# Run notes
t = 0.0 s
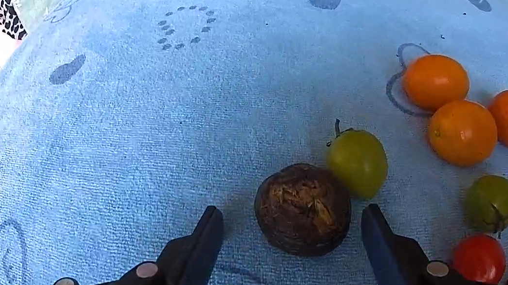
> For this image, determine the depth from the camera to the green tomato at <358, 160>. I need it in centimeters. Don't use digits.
Thirteen centimetres
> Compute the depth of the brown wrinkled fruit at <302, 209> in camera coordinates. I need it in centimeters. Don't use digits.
Eleven centimetres
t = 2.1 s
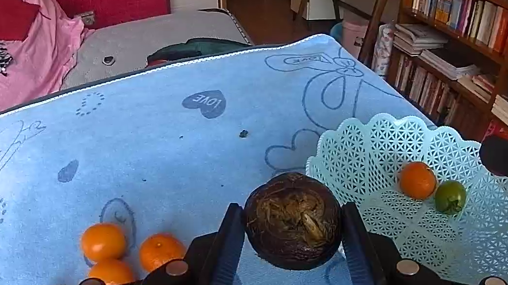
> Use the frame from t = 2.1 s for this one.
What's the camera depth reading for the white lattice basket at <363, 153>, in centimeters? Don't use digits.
Thirty centimetres
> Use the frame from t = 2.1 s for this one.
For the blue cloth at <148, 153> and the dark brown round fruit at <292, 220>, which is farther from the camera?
The blue cloth
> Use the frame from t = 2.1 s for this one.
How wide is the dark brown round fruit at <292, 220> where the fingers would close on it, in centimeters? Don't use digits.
Four centimetres
